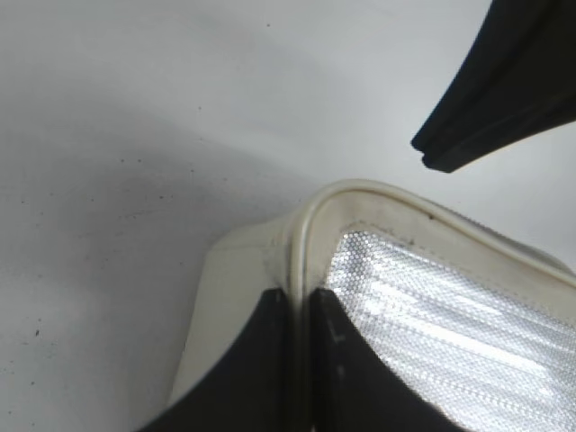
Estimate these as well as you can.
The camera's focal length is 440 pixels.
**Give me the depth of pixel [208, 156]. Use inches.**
roughly 10.7 in

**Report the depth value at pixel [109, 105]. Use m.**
roughly 0.261 m

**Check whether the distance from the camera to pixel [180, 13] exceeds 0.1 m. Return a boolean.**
true

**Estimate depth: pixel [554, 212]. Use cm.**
roughly 33.7 cm

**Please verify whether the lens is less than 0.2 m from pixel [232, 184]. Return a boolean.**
false

